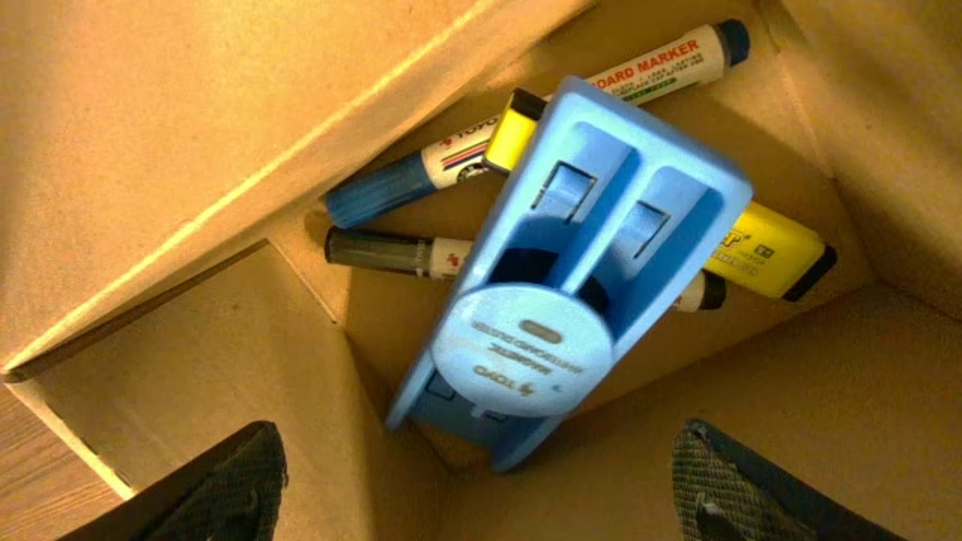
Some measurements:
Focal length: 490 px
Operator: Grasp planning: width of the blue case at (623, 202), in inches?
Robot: It measures about 2.1 in.
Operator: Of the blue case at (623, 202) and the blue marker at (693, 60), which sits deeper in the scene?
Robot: The blue marker is deeper.
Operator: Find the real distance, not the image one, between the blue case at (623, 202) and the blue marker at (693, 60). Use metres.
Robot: Roughly 0.056 m in a straight line.
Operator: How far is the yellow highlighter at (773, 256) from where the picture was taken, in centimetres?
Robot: About 15.1 cm.
